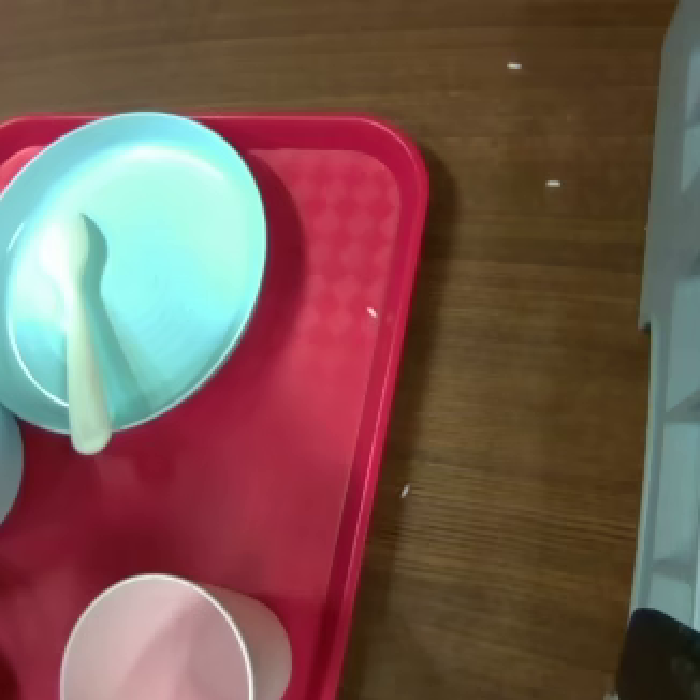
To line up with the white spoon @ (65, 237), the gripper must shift left.
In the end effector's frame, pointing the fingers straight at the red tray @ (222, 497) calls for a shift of 1 inch left and 5 inches down.
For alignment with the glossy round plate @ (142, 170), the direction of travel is left.
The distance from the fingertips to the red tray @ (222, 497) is 10 inches.
